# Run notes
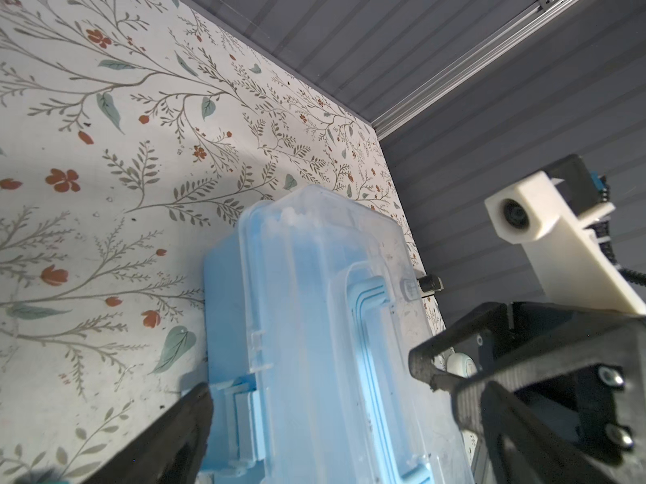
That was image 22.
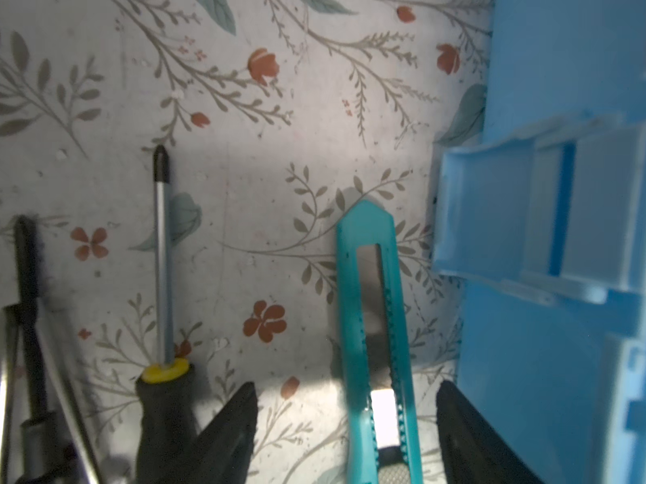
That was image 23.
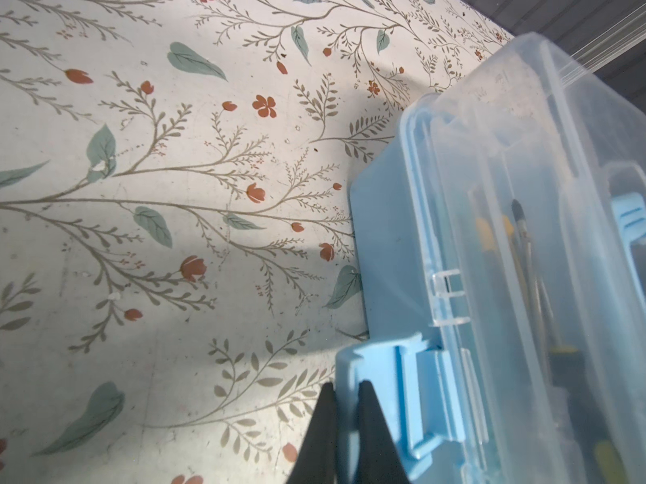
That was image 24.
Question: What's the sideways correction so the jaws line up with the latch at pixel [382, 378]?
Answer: It's 15 millimetres to the right.

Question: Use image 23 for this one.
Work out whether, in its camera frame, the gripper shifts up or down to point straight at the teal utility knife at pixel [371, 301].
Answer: Up, as the camera sees it.

